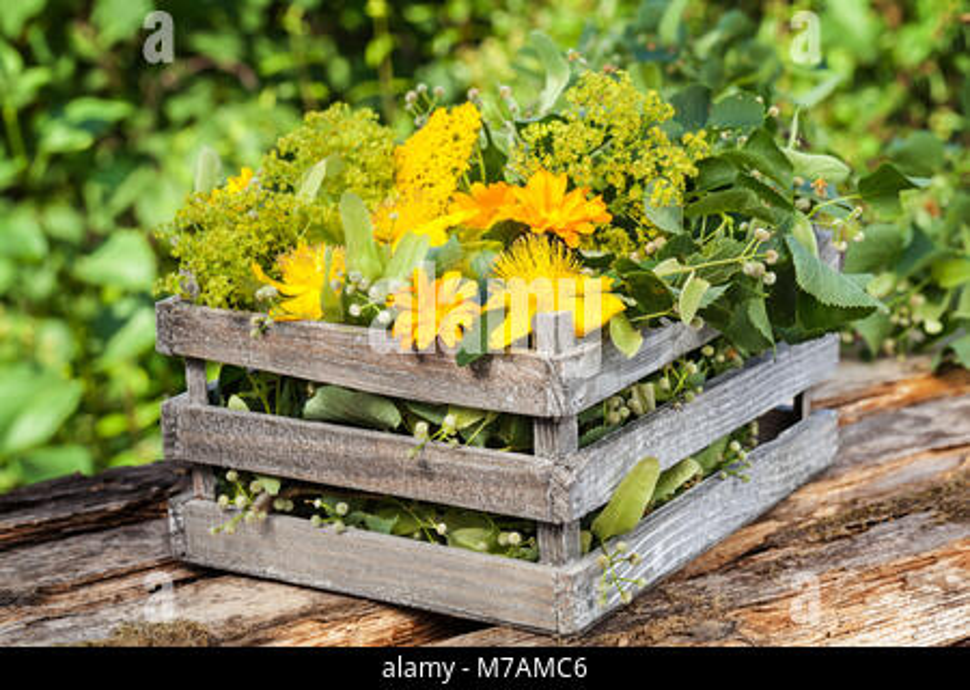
Which is the more faraway one, the spot at pixel column 925, row 423 or the wooden crate? spot at pixel column 925, row 423
Depth order question: does the wooden crate corner post at column 557, row 443 come after the spot at pixel column 889, row 509 going away from the camera? Yes or no? no
Camera distance of the spot at pixel column 412, row 484, in inches? Leave out the unit. 40.0
Could you estimate how far the spot at pixel column 608, row 574 is from the camera, in inches? Leave out the unit. 40.2
